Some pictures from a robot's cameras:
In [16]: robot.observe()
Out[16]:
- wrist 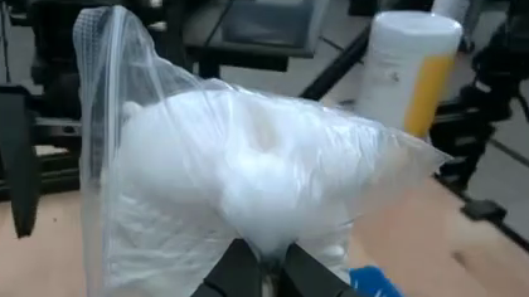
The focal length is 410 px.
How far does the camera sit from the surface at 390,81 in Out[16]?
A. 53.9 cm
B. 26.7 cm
A

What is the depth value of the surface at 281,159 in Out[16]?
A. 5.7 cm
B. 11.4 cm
B

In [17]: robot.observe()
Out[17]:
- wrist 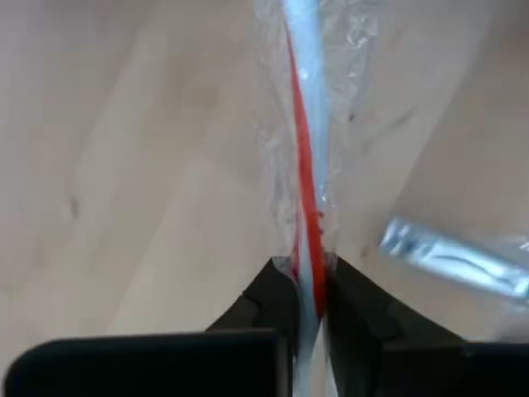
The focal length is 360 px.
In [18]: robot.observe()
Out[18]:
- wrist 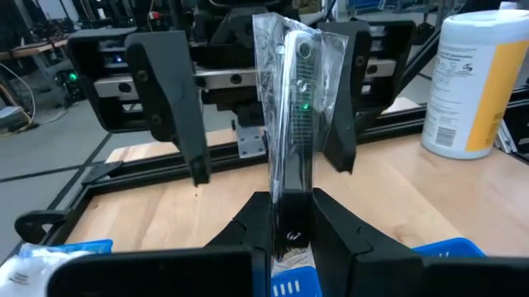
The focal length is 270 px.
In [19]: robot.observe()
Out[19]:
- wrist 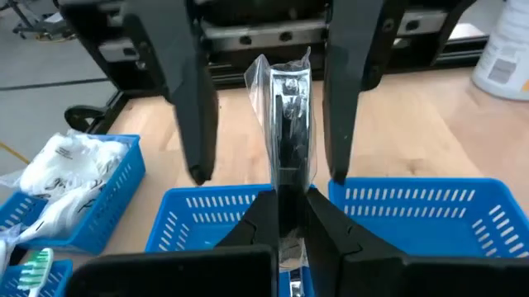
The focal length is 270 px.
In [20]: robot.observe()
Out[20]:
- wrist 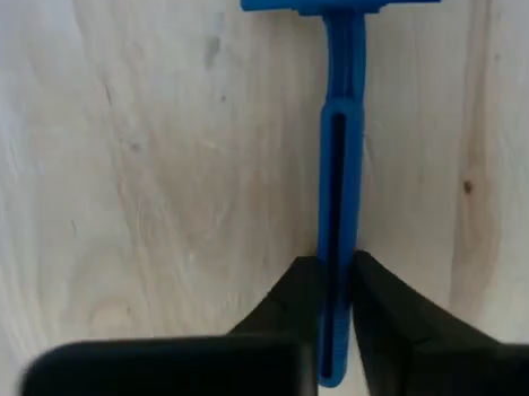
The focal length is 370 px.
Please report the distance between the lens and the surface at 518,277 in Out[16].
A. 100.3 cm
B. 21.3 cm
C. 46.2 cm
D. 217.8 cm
C

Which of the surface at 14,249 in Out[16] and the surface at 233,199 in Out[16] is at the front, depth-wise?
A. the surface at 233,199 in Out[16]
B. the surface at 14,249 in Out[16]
A

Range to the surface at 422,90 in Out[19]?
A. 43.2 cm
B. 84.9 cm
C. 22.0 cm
A

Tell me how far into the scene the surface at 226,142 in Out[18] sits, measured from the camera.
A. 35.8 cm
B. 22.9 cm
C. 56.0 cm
C

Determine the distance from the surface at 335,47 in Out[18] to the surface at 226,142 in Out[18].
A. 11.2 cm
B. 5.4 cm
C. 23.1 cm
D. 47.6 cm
D

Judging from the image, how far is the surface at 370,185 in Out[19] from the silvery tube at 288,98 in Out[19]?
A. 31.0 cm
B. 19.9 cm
B

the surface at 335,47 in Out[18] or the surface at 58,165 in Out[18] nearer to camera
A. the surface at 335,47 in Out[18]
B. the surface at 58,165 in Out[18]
A

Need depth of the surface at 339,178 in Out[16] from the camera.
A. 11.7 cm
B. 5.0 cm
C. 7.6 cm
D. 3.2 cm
A

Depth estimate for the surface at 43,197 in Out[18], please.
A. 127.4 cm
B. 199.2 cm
B

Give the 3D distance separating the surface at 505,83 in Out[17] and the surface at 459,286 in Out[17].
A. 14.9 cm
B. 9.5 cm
B

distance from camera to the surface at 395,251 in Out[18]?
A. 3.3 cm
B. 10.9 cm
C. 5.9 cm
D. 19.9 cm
C

